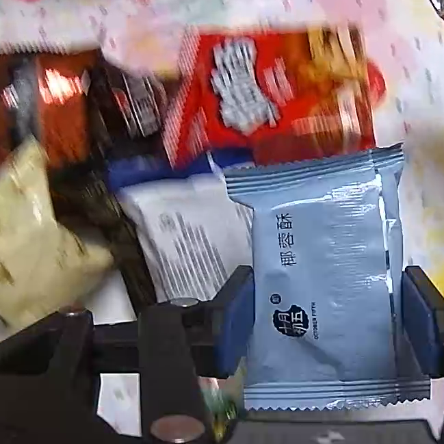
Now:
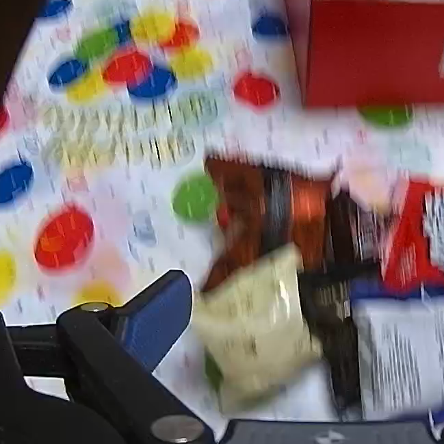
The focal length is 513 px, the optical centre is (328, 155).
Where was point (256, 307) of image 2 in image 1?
[3, 222]
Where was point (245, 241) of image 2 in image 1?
out of view
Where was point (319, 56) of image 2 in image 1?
out of view
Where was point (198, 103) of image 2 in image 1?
out of view
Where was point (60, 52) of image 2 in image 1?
out of view
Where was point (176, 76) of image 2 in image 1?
out of view
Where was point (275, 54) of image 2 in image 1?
out of view
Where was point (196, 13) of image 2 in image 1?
out of view
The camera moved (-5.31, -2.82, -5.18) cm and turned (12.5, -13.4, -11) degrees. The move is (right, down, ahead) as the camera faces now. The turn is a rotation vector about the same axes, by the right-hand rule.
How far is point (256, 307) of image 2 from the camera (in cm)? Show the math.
Same point in image 1: (3, 222)
Lens distortion: too large to triangulate
Depth by eye ≈ 22.9 cm
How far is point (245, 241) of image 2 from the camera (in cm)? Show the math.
Same point in image 1: out of view, so can't triangulate
Depth by eye ≈ 26.5 cm
